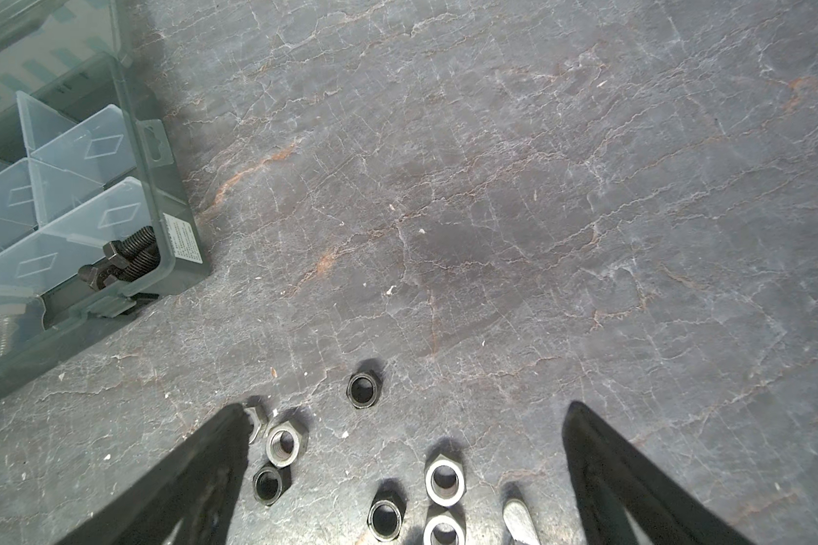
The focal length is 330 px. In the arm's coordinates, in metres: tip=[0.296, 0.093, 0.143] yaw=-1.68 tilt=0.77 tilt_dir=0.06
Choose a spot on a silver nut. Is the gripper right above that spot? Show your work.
Silver nut: at (285, 442)
Going straight down, the gripper lands at: (434, 380)
Gap right in the picture ≈ -0.102 m
Gap up in the picture ≈ -0.037 m
Picture right, in the arm's axes = (cos(yaw), sin(yaw)) = (cos(-1.68), sin(-1.68)) = (-0.109, -0.994)
Picture up, in the arm's axes = (-sin(yaw), cos(yaw)) = (0.994, -0.109)
Move = gap right × picture right + gap up × picture up = -0.102 × (-0.109, -0.994) + (-0.037) × (0.994, -0.109) = (-0.026, 0.105) m
New position = tip + move = (0.296, 0.093) + (-0.026, 0.105) = (0.270, 0.198) m
Distance to move = √((-0.026)² + 0.105²) = 0.108 m
Lined up (within 0.02 m)? 0.108 ≥ 0.02, so no
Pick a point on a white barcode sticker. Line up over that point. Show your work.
White barcode sticker: at (184, 247)
Going straight down, the gripper lands at: (434, 380)
Gap right in the picture ≈ -0.176 m
Gap up in the picture ≈ 0.086 m
Picture right, in the arm's axes = (cos(yaw), sin(yaw)) = (cos(-1.68), sin(-1.68)) = (-0.109, -0.994)
Picture up, in the arm's axes = (-sin(yaw), cos(yaw)) = (0.994, -0.109)
Move = gap right × picture right + gap up × picture up = -0.176 × (-0.109, -0.994) + 0.086 × (0.994, -0.109) = (0.105, 0.166) m
New position = tip + move = (0.296, 0.093) + (0.105, 0.166) = (0.401, 0.259) m
Distance to move = √(0.105² + 0.166²) = 0.196 m
Lined up to begin with (within 0.02 m)? 0.196 ≥ 0.02, so no
